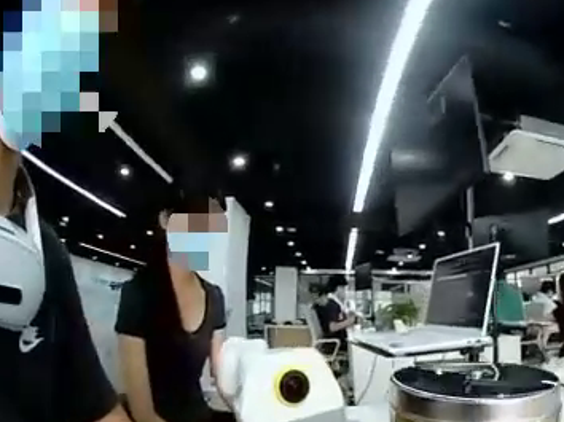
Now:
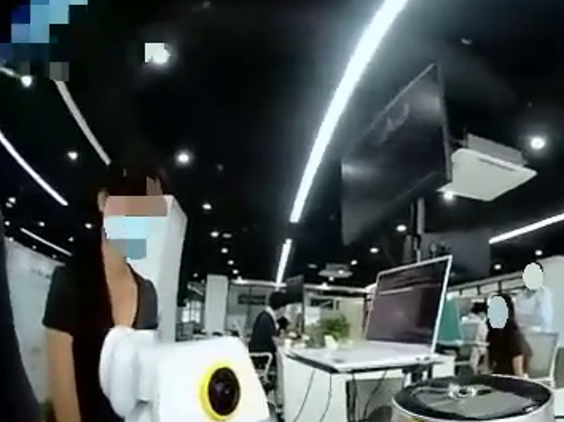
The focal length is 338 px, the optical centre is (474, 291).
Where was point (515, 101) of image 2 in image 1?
[563, 78]
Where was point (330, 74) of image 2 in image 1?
[371, 70]
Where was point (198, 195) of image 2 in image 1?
[258, 194]
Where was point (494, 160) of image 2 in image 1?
[549, 139]
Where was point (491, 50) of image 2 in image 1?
[529, 30]
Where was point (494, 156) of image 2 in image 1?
[549, 135]
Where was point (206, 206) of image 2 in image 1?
[268, 203]
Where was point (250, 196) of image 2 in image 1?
[311, 192]
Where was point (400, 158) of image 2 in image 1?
[443, 151]
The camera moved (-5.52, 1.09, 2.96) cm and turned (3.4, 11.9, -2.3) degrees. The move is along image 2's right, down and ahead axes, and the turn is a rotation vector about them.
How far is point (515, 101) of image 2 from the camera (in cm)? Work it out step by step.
In image 1: (563, 78)
Lens distortion: too large to triangulate
Depth by eye ≈ 276.3 cm
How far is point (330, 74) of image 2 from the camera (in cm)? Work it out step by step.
In image 1: (371, 70)
Lens distortion: too large to triangulate
Depth by eye ≈ 223.9 cm
